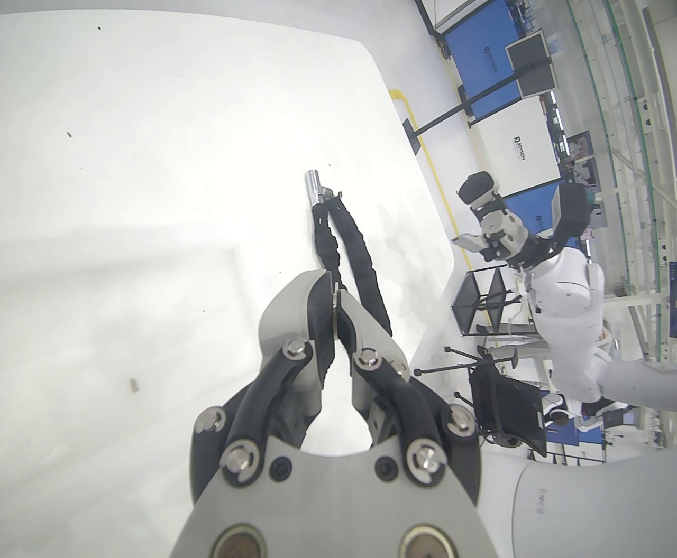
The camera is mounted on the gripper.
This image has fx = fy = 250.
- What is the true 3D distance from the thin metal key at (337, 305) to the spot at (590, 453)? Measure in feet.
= 18
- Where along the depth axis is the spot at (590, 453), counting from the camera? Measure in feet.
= 11
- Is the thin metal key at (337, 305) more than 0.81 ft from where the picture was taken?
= no
